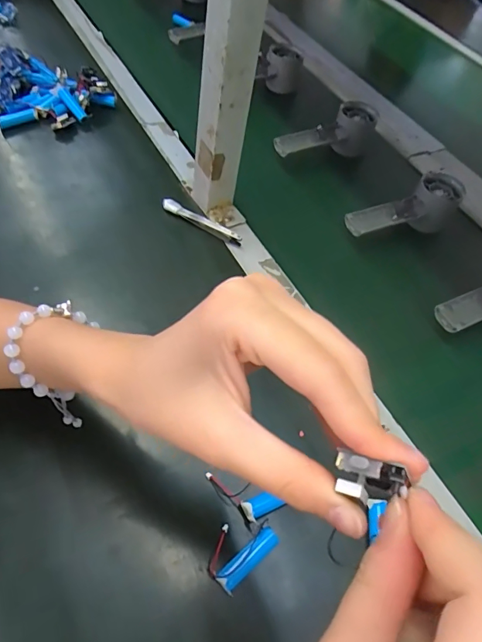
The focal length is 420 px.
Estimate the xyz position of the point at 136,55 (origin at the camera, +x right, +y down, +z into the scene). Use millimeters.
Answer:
(-230, -585, 940)

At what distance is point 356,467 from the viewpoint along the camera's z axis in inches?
5.07

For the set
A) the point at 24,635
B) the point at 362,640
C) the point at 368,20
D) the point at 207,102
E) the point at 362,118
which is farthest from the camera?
the point at 368,20

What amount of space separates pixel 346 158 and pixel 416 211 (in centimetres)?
15.6

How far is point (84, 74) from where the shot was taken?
604 millimetres

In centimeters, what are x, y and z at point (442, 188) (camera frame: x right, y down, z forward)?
(25.5, -16.8, 52.8)

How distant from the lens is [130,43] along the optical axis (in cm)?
96.2

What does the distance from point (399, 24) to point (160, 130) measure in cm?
118.7

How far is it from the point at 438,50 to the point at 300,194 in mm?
1160

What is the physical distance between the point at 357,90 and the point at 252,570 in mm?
769

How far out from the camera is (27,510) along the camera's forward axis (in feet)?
1.023

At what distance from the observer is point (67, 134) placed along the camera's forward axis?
56.4 centimetres

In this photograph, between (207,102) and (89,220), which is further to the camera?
(89,220)

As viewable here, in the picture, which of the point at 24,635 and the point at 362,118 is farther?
the point at 362,118

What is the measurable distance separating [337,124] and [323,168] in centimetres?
6.1

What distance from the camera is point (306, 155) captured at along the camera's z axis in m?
0.599

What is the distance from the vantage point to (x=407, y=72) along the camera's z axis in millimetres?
1497

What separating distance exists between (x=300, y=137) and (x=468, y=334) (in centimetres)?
34.4

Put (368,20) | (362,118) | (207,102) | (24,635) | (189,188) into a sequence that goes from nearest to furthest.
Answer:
(24,635) < (207,102) < (189,188) < (362,118) < (368,20)

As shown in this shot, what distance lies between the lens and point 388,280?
0.500 m

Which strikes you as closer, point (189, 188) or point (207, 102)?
point (207, 102)

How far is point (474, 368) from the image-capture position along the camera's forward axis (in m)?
0.425

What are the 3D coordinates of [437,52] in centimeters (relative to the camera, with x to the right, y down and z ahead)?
(65.2, -88.8, 139.9)
